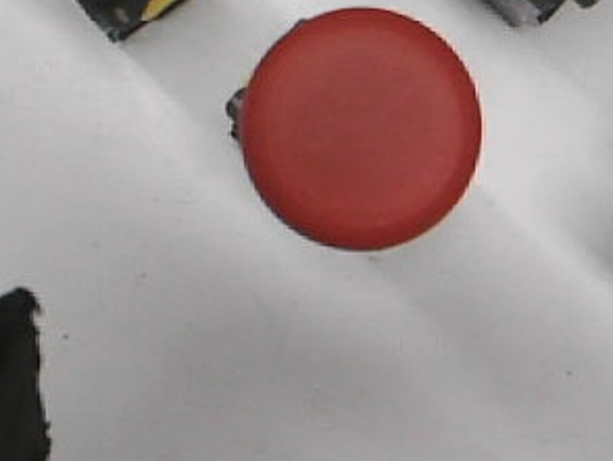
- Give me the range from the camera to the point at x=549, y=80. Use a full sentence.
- The point at x=549, y=80 is at a depth of 23.3 cm.
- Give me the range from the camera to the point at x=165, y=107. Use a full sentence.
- The point at x=165, y=107 is at a depth of 23.0 cm.
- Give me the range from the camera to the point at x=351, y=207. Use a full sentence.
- The point at x=351, y=207 is at a depth of 15.8 cm.
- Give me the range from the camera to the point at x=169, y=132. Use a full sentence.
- The point at x=169, y=132 is at a depth of 23.0 cm.
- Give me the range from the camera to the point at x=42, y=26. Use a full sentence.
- The point at x=42, y=26 is at a depth of 22.8 cm.
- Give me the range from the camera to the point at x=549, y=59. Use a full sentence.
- The point at x=549, y=59 is at a depth of 23.2 cm.
